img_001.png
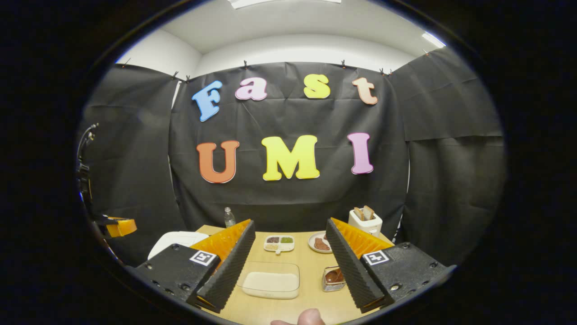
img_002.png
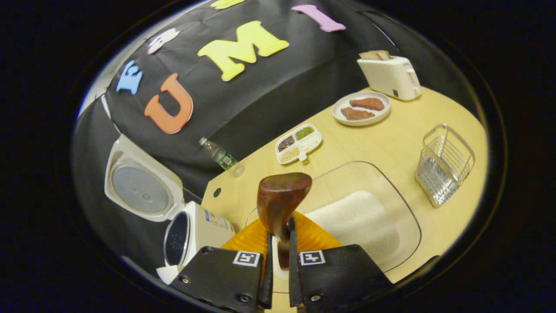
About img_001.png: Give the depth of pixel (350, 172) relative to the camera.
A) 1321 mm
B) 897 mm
B
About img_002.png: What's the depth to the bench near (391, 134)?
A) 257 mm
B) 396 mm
A
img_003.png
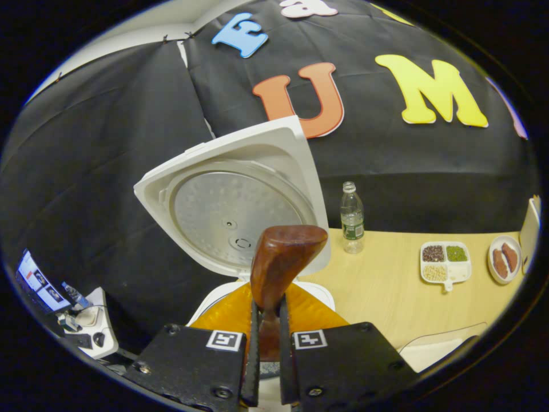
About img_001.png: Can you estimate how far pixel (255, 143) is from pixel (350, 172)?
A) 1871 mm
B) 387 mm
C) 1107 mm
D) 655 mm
D
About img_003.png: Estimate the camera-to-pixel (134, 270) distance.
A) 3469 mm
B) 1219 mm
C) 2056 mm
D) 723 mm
D
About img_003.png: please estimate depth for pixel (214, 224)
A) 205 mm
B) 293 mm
A
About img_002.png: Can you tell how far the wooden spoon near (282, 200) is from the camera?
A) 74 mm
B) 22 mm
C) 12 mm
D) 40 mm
A
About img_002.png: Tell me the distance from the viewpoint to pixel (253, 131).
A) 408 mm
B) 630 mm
B
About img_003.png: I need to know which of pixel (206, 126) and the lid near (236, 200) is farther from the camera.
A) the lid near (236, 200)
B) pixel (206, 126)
B
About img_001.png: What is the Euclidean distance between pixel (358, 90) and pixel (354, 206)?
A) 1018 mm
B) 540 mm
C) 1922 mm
A
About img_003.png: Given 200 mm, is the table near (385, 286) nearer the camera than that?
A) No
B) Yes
A
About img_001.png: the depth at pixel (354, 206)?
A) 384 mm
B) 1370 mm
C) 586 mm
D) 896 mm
D
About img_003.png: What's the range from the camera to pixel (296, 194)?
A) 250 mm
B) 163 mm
B
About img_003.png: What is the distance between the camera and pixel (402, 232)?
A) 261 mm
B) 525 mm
B
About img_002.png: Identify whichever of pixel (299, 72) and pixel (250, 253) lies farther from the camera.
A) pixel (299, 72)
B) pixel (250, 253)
A
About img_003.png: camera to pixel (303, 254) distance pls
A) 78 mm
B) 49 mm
A
